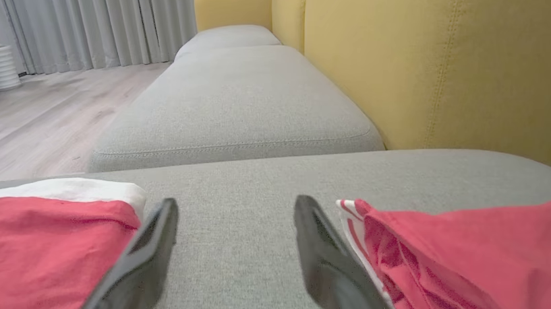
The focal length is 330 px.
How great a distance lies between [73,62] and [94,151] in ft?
11.505

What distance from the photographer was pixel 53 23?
10.556 feet

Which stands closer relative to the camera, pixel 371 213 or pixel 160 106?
pixel 371 213

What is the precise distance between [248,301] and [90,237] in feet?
0.368

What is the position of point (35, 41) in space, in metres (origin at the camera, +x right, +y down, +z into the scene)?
(-2.512, -1.204, 3.250)

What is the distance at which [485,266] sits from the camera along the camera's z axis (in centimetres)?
16.4

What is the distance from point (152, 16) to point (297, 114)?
327.1cm

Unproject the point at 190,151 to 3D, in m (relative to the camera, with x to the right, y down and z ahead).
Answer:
(-0.148, -0.006, 0.565)

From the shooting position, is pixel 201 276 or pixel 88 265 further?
pixel 201 276

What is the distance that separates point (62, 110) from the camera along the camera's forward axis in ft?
6.626

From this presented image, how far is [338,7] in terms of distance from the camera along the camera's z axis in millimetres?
998

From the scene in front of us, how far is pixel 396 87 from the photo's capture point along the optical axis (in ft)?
2.041

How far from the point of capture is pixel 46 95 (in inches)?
96.04

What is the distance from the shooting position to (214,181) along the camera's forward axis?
35.8 cm

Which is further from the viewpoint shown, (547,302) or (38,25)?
(38,25)

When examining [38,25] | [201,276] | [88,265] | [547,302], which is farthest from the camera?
[38,25]

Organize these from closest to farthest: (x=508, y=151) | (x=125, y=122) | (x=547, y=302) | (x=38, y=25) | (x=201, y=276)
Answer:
1. (x=547, y=302)
2. (x=201, y=276)
3. (x=508, y=151)
4. (x=125, y=122)
5. (x=38, y=25)

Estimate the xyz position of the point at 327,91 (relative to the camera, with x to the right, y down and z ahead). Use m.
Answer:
(0.114, -0.141, 0.784)

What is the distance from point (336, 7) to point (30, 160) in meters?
1.355

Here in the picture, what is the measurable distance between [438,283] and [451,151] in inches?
13.29

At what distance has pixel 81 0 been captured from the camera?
3174 millimetres

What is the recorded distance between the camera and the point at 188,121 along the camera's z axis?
0.617 meters

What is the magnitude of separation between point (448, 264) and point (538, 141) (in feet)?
1.698
